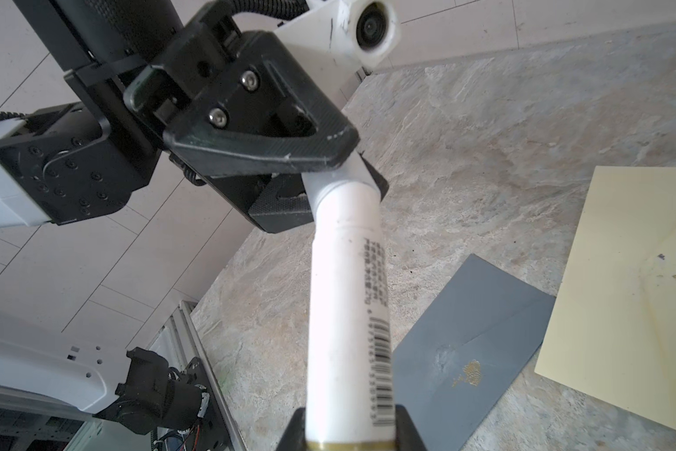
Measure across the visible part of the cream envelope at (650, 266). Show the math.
Real span ≈ 22.0 cm
Endpoints: (632, 411), (663, 167)
Span in the image = √((663 − 632)² + (411 − 167)²) = 246 px
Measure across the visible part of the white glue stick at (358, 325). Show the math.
Real span ≈ 2.3 cm
Endpoints: (309, 326), (389, 325)
Span in the image = √((389 − 309)² + (326 − 325)²) = 80 px
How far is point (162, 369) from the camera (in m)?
0.44
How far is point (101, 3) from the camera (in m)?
0.14
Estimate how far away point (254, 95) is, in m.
0.14
